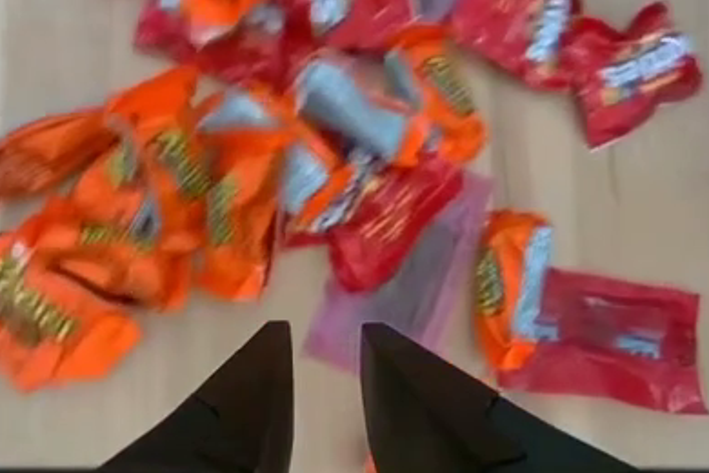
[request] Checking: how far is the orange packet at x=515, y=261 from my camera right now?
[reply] Approximately 272 millimeters.
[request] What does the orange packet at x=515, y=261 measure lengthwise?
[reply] around 72 millimeters
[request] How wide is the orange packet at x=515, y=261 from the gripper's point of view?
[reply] It's about 31 millimeters across.
